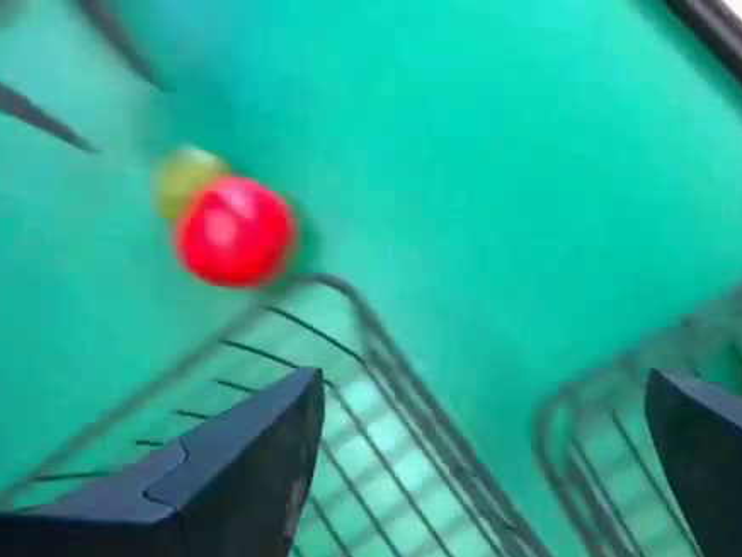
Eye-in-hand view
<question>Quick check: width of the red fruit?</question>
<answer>about 2.5 inches</answer>
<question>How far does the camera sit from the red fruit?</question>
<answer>about 12.6 inches</answer>
